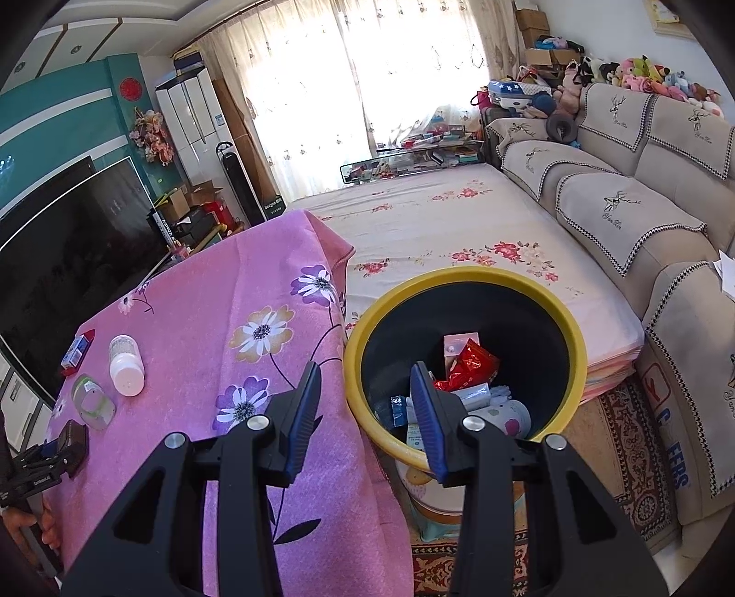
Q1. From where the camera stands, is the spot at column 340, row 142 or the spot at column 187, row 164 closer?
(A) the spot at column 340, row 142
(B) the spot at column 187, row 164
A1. (B) the spot at column 187, row 164

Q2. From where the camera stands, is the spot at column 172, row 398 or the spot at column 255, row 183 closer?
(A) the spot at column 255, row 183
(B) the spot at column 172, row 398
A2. (B) the spot at column 172, row 398

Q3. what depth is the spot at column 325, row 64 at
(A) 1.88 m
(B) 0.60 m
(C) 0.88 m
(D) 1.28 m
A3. (A) 1.88 m

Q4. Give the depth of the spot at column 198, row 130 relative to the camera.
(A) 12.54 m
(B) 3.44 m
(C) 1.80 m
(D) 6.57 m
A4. (C) 1.80 m

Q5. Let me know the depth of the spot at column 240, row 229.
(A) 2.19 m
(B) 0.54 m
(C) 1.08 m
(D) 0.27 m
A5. (A) 2.19 m

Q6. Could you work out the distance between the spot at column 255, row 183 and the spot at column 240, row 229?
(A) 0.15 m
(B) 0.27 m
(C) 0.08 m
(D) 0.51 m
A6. (D) 0.51 m

